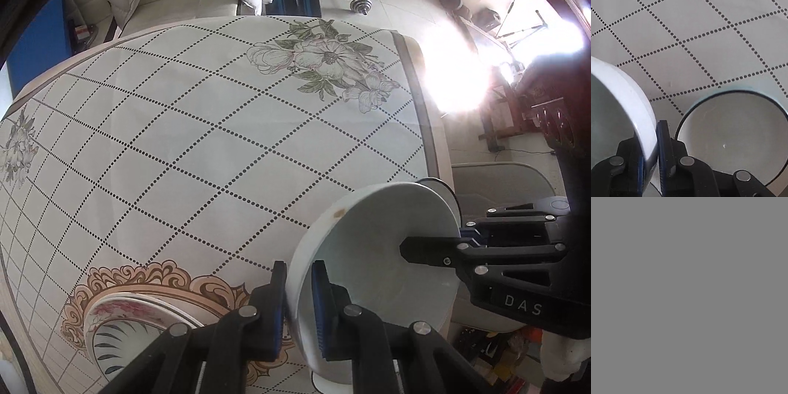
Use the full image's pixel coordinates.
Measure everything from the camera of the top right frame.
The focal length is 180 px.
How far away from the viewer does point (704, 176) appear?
0.240ft

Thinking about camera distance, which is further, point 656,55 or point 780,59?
point 656,55

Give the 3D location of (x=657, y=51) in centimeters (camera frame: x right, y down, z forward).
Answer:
(-3.7, -5.6, 20.8)

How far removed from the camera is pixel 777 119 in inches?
5.67

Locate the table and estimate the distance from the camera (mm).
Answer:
(681, 11), 189 mm

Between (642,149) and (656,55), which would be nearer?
(642,149)

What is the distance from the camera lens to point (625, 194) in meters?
0.067

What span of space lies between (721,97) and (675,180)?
0.086m

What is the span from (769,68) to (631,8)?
180 mm

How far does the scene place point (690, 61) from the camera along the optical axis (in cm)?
20.3

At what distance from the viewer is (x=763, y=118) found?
0.501 feet

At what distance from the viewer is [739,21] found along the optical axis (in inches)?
7.03

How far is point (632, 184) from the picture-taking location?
0.070 metres

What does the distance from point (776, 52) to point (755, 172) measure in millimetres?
126

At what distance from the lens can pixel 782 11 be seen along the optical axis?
0.539 ft

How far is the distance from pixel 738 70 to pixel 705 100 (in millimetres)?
69

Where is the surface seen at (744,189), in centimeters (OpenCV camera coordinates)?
(2.4, 3.8, 6.7)
